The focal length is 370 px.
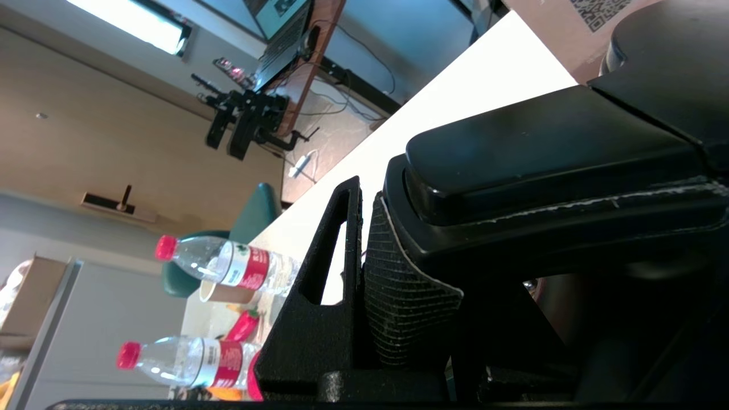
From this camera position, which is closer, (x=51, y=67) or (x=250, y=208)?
(x=250, y=208)

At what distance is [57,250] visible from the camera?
6.301ft

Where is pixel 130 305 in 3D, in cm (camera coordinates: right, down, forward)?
(-119.5, 46.9, 184.9)

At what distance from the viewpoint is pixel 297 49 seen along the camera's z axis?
1.06 metres

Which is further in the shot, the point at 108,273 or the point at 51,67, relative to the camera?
the point at 51,67

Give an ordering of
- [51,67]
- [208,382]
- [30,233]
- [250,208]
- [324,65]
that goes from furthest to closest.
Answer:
1. [51,67]
2. [30,233]
3. [250,208]
4. [324,65]
5. [208,382]

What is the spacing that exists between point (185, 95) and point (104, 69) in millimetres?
512

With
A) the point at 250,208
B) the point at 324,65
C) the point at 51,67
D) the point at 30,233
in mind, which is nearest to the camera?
the point at 324,65

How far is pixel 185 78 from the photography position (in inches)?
111.47

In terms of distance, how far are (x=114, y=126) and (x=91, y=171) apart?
0.36 meters

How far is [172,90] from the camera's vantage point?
2.70m

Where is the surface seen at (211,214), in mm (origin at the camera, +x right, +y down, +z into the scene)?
(-1042, 9, 2475)

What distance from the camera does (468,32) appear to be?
1.61 m

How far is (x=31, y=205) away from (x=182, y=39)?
195.6 cm

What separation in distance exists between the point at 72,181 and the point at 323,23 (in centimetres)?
183.8

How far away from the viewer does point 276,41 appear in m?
1.27

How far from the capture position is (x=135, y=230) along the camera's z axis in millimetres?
2205

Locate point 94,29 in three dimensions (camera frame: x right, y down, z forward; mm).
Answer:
(-1887, -1280, 2509)

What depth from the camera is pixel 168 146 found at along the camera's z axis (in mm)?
2478

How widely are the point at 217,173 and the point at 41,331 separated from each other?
1364mm

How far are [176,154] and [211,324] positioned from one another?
201.8 centimetres

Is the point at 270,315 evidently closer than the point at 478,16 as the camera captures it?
Yes

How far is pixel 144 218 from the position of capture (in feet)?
7.18
